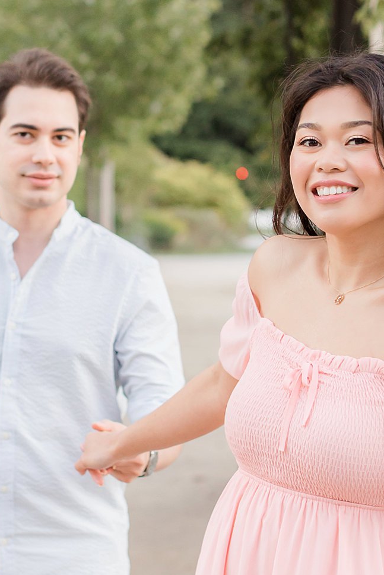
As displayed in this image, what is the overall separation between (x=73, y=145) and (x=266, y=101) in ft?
18.8

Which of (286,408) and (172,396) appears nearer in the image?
(286,408)

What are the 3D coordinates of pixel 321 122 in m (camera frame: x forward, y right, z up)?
(1.87, 0.19, 0.25)

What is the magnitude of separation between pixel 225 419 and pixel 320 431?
23cm

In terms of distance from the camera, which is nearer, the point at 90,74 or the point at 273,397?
the point at 273,397

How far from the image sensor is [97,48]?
58.5 feet

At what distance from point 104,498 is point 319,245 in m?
0.78

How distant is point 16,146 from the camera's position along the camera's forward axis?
8.05 feet

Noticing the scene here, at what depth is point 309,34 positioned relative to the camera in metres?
7.66

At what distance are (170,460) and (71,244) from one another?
1.64ft

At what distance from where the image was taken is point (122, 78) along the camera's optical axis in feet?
59.1

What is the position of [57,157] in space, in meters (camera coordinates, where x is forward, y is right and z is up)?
(2.48, -0.27, 0.26)

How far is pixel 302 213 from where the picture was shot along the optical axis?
7.15 feet

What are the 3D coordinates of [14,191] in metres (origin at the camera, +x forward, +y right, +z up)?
(2.49, -0.36, 0.19)

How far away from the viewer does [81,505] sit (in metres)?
2.47

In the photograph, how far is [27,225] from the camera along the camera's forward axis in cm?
255

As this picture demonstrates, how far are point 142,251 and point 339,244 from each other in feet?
2.07

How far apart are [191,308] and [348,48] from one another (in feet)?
29.7

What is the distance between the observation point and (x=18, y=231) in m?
2.55

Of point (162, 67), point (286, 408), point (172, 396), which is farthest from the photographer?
point (162, 67)

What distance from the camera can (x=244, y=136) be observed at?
28.5m

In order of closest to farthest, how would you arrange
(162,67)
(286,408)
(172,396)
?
1. (286,408)
2. (172,396)
3. (162,67)

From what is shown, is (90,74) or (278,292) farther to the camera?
(90,74)
